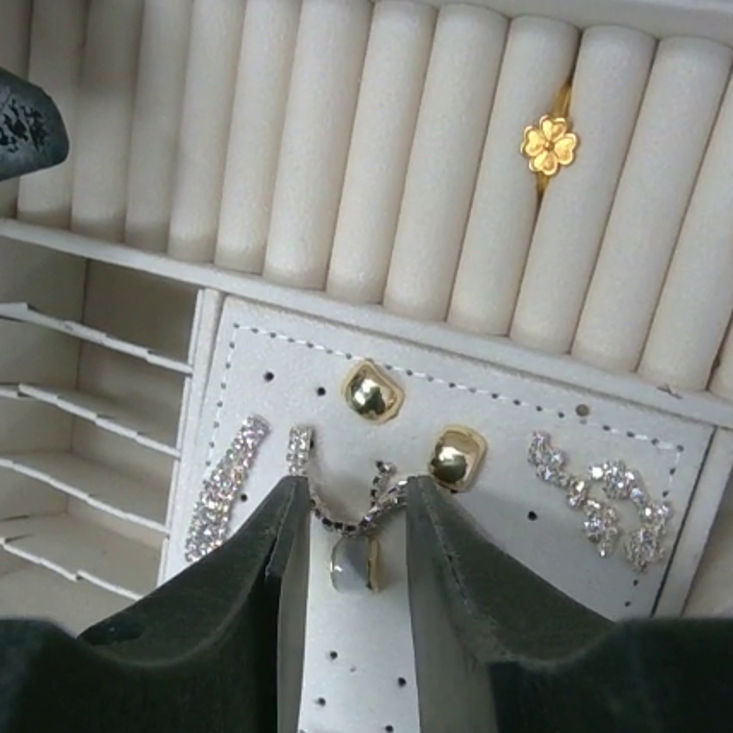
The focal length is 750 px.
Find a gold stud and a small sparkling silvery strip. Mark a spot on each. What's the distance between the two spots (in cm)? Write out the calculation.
Gold stud: at (369, 391), depth ≈ 15.0 cm
Small sparkling silvery strip: at (610, 478), depth ≈ 13.5 cm
Gap in the image plane ≈ 4.7 cm
Depth gap = 15.0 - 13.5 = 1.5 cm
Total distance = √(gap in the image plane² + depth gap²) = √(4.7² + 1.5²) = 4.9 cm
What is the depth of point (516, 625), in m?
0.075
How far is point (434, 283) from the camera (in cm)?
14.7
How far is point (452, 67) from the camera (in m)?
0.141
